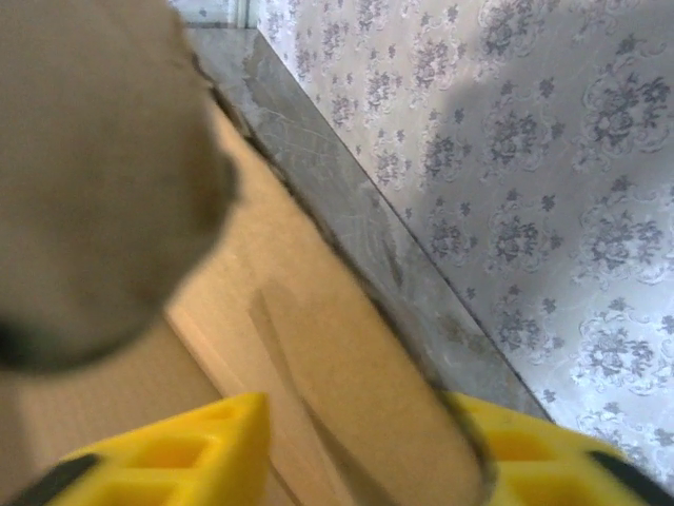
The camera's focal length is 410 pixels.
nearest to cam (the spot at pixel (602,35)|the spot at pixel (445,235)) = the spot at pixel (602,35)
line length the spot at pixel (445,235) to the spot at pixel (537,312) = 5 inches
the spot at pixel (616,93) depth (from camera) = 10 inches
the spot at pixel (537,312) or the spot at pixel (403,93) in front = the spot at pixel (537,312)
Distance (the spot at pixel (601,341), the spot at pixel (616,93)) = 7 inches
the spot at pixel (347,54) z distance from camera = 20 inches
the spot at pixel (601,341) depth estimate = 12 inches
